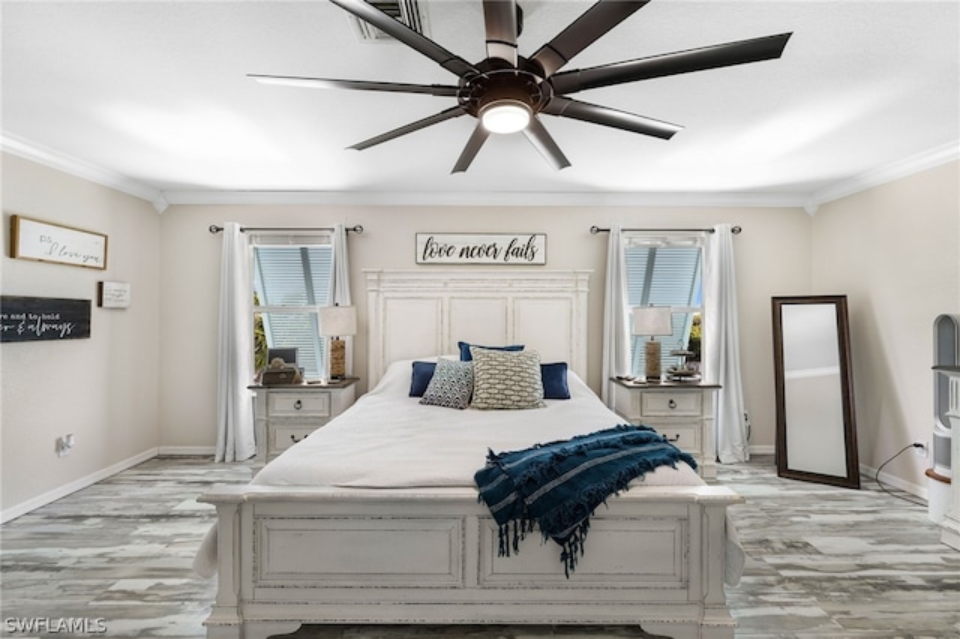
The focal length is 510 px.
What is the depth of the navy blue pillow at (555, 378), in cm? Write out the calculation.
Endpoints: (555, 362), (555, 400)
True span ≈ 28.1 cm
Span in pixels = 400 - 362 = 38 px
Distance from the camera = focal length * true span / span in pixels = 510 * 28.1 / 38 = 377.1 cm
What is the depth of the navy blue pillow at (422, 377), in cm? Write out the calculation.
Endpoints: (421, 361), (421, 397)
True span ≈ 27.3 cm
Span in pixels = 397 - 361 = 36 px
Distance from the camera = focal length * true span / span in pixels = 510 * 27.3 / 36 = 386.8 cm
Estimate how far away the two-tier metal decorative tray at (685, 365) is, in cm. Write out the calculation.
Endpoints: (666, 373), (700, 373)
True span ≈ 27.8 cm
Span in pixels = 700 - 666 = 34 px
Distance from the camera = focal length * true span / span in pixels = 510 * 27.8 / 34 = 417.0 cm
